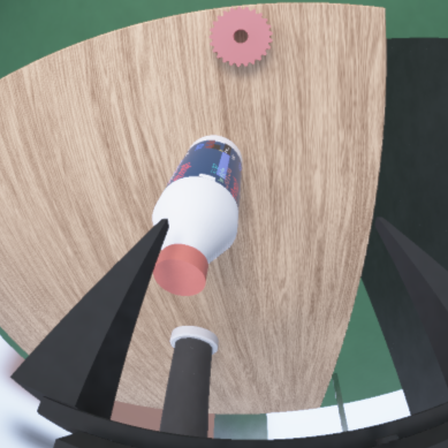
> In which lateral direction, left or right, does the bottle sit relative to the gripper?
left
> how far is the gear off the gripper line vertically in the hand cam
up by 10.9 cm
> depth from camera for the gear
20.9 cm
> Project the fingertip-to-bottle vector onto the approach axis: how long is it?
2.7 cm
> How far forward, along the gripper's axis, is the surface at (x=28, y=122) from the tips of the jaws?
15.5 cm
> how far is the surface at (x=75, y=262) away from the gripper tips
39.0 cm
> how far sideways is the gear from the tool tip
left by 2.7 cm
